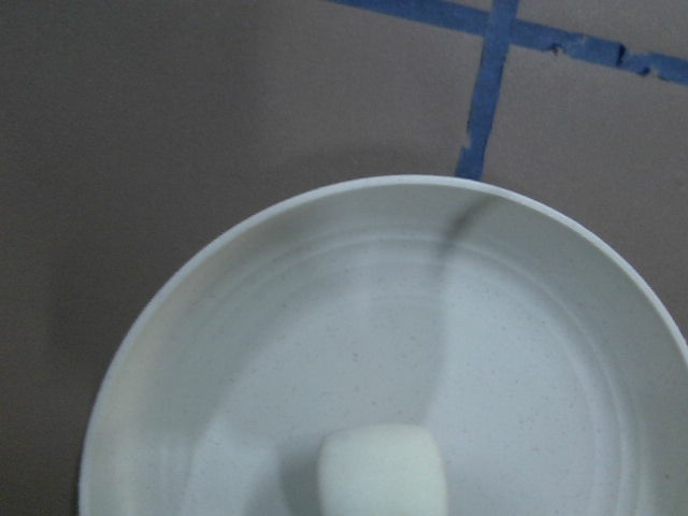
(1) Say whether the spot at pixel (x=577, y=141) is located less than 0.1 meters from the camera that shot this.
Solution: no
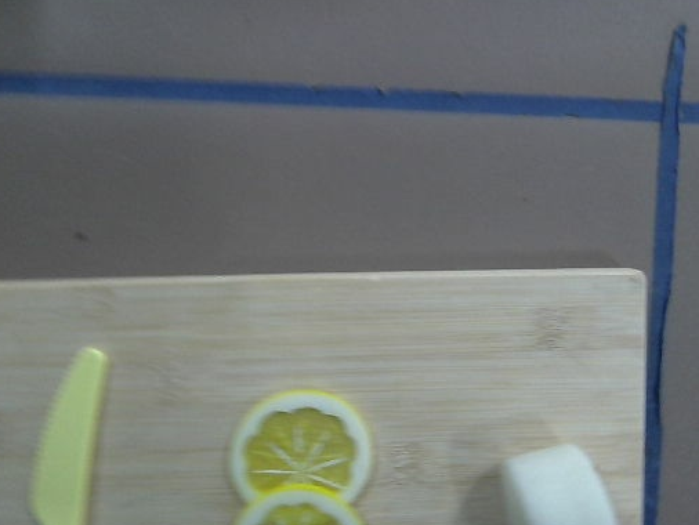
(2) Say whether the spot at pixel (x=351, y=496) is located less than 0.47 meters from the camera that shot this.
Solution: yes
